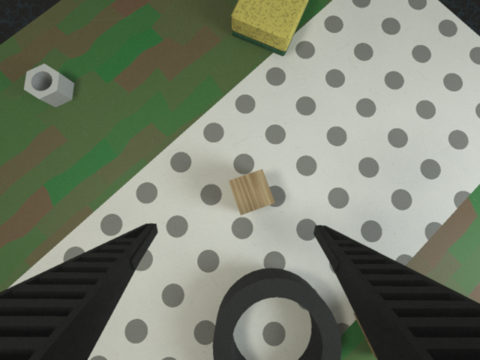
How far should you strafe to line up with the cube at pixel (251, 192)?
1.2 cm right.
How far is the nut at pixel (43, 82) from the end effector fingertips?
25.9 cm.
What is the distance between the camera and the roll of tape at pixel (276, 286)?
15.9 cm.
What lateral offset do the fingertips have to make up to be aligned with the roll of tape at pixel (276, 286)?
3.3 cm right.
